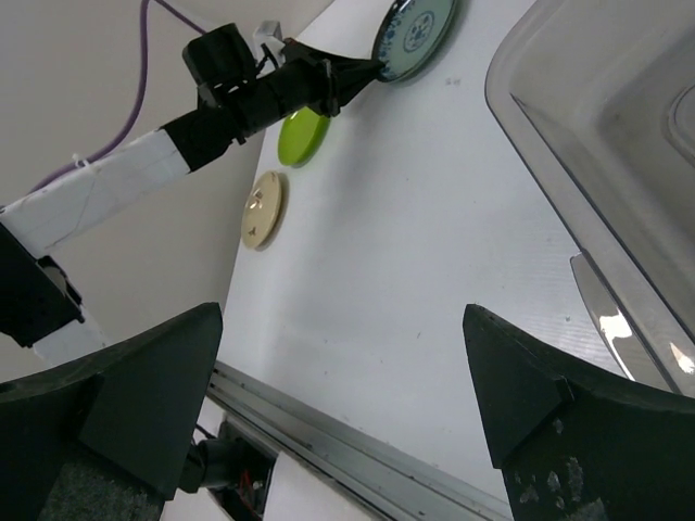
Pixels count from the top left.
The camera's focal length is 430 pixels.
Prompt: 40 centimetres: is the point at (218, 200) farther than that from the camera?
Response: yes

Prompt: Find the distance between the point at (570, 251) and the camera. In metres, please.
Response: 0.306 metres from the camera.

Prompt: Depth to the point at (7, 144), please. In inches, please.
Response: That's 28.1 inches.

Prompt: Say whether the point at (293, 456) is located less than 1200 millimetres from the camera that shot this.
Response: yes

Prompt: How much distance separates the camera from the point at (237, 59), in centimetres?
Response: I'd estimate 48.5 centimetres.

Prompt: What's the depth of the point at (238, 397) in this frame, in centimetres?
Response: Estimated at 72.0 centimetres.

